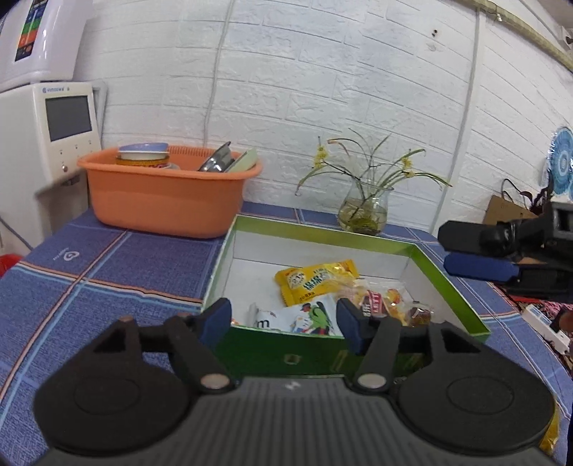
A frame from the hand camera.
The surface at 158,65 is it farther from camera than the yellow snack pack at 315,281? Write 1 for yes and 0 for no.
1
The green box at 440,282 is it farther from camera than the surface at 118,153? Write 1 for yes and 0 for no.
0
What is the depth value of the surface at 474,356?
around 6.0 centimeters
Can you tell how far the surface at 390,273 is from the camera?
around 40.5 centimeters
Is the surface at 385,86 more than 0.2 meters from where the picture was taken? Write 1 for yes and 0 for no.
1
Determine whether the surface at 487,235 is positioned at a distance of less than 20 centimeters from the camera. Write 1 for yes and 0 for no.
1
